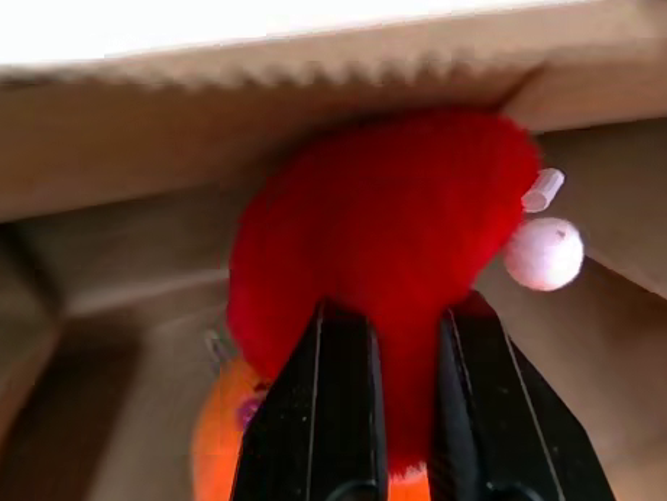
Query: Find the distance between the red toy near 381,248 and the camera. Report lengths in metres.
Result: 0.080m
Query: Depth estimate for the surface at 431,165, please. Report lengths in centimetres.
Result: 8.3cm
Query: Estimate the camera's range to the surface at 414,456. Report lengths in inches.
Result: 3.1in
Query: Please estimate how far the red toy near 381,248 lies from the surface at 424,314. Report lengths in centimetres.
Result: 1.1cm
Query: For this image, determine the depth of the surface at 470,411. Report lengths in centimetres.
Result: 6.5cm
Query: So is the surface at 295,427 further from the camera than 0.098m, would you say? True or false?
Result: false
